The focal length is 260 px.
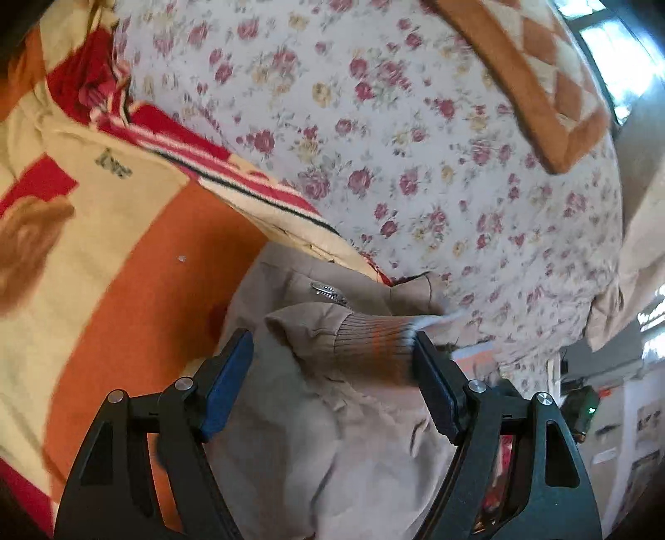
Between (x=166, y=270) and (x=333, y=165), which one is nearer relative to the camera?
(x=166, y=270)

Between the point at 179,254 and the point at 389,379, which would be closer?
the point at 389,379

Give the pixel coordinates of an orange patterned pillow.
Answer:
(532,75)

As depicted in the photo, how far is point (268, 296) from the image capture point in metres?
0.193

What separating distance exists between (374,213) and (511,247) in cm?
25.9

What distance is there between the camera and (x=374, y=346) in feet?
0.407

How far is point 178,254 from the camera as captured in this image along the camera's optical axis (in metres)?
0.179

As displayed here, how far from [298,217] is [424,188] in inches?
6.01

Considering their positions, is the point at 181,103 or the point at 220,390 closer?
the point at 220,390

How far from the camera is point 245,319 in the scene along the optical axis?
17.5 centimetres

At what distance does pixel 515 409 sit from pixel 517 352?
601 mm

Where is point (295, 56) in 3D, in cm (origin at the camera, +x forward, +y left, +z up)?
(19.6, 3.5, 22.7)

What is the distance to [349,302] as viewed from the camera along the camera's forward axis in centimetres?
25.0

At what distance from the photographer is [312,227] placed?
0.916 feet

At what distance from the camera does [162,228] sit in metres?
0.177

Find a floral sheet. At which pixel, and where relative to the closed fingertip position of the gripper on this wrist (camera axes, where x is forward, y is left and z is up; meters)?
[416,146], offset (0.125, -0.100, 0.180)

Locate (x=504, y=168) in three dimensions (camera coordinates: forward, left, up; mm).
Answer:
(276, -246, 146)

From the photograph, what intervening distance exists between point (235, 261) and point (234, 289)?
0.027m

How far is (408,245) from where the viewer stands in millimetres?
315

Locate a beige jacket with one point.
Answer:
(333, 436)
